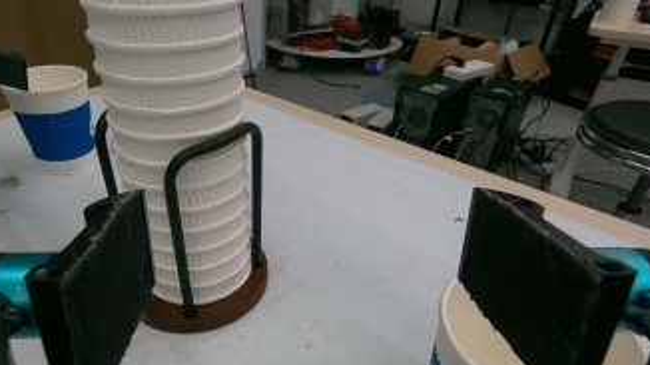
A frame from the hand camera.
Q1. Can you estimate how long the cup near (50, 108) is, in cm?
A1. 11.3 centimetres

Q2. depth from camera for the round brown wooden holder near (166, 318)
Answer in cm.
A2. 28.1 centimetres

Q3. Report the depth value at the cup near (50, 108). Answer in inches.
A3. 16.1 inches

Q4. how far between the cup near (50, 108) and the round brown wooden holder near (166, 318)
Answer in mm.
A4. 258 millimetres

